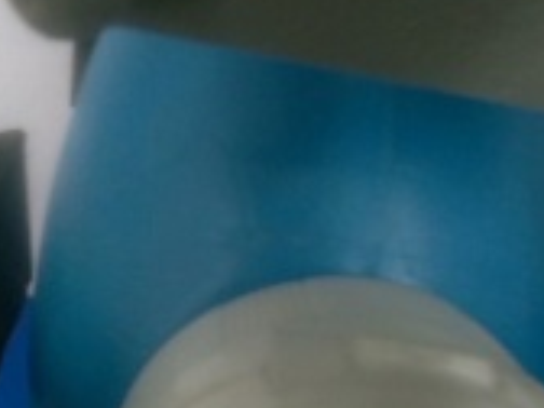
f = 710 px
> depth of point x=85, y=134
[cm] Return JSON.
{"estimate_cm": 8.0}
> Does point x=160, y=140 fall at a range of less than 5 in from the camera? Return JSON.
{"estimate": true}
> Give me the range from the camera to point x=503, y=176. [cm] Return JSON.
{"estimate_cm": 7.6}
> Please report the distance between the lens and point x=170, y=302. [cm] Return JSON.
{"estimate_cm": 7.1}
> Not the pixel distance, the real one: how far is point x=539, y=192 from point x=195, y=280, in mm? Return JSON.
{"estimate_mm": 37}
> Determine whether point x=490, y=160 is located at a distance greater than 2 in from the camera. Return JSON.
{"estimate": true}
